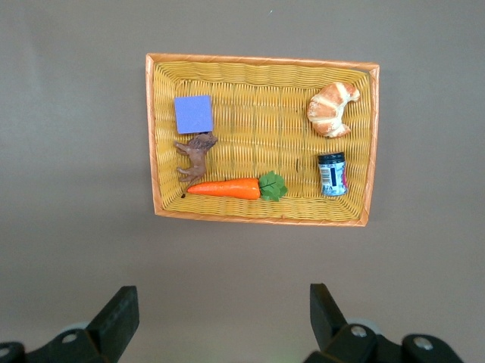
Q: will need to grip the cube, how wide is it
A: Roughly 2.4 inches.
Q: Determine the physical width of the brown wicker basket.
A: Roughly 15.5 inches.
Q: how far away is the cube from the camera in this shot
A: Roughly 19.6 inches.
